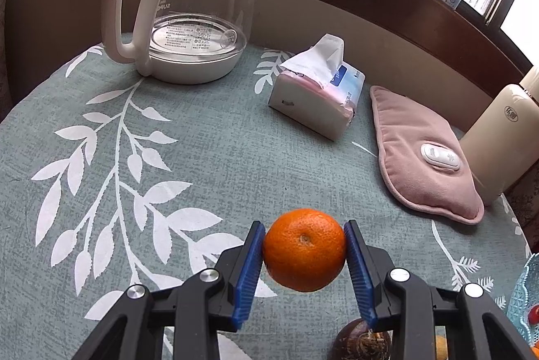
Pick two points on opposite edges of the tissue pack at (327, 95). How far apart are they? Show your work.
True size ≈ 8.9 cm
Edges: (282, 71), (355, 110)
Size in the image = √((355 − 282)² + (110 − 71)²) = 83 px
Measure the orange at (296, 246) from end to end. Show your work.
True size ≈ 3.7 cm
Edges: (265, 236), (344, 263)
Size in the image = √((344 − 265)² + (263 − 236)²) = 83 px
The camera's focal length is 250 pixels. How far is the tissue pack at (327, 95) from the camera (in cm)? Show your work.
Distance = focal length × true size / size in the image = 250 × 8.9 / 83 = 26.8 cm
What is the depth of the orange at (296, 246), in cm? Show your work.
Distance = focal length × true size / size in the image = 250 × 3.7 / 83 = 11.1 cm
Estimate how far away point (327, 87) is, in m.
0.27
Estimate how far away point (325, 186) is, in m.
0.23
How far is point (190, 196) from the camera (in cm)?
17.3
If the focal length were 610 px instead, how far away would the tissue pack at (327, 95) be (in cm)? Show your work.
Distance = focal length × true size / size in the image = 610 × 8.9 / 83 = 65.4 cm
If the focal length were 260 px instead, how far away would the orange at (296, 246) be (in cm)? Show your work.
Distance = focal length × true size / size in the image = 260 × 3.7 / 83 = 11.6 cm
